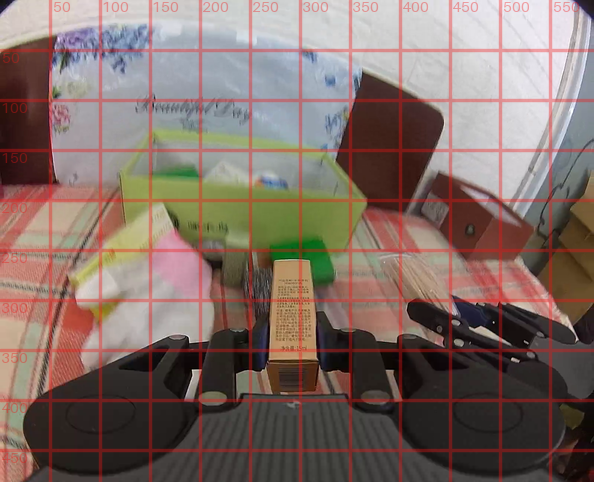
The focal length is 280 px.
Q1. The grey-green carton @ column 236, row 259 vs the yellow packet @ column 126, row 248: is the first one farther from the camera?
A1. Yep.

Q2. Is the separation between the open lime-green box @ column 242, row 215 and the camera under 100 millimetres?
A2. Nope.

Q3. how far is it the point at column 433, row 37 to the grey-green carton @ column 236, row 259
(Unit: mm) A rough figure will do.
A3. About 507 millimetres, straight-line.

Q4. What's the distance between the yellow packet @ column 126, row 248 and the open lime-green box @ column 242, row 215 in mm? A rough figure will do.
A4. Just about 125 millimetres.

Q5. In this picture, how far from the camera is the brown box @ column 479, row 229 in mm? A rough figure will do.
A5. Roughly 431 millimetres.

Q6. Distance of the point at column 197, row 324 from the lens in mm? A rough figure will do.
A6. About 207 millimetres from the camera.

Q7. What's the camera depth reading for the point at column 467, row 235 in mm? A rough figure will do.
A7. 457 millimetres or so.

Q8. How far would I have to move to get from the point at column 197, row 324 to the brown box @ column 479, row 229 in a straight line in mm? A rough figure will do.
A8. About 491 millimetres, straight-line.

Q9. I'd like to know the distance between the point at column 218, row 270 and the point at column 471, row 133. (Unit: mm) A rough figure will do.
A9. ~600 millimetres

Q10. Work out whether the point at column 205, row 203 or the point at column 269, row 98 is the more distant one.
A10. The point at column 269, row 98 lies farther out.

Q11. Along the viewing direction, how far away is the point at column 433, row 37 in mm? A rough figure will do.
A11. Maybe 338 millimetres.

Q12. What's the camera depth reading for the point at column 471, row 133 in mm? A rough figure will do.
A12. Around 492 millimetres.

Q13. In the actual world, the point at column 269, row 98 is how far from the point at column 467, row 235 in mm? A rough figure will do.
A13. ~431 millimetres

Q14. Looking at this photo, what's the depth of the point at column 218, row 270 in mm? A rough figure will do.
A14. It's roughly 287 millimetres from the lens.

